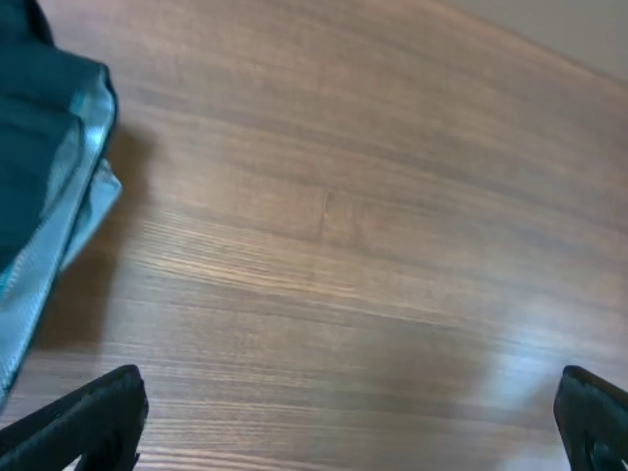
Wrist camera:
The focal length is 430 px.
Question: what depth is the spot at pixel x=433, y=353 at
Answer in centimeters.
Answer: 37.1

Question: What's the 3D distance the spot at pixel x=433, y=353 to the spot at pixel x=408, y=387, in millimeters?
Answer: 38

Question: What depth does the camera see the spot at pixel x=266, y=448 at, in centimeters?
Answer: 31.6

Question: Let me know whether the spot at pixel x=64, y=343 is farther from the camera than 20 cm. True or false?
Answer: true

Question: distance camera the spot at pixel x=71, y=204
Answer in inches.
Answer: 10.6

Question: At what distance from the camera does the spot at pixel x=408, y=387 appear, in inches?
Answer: 14.1

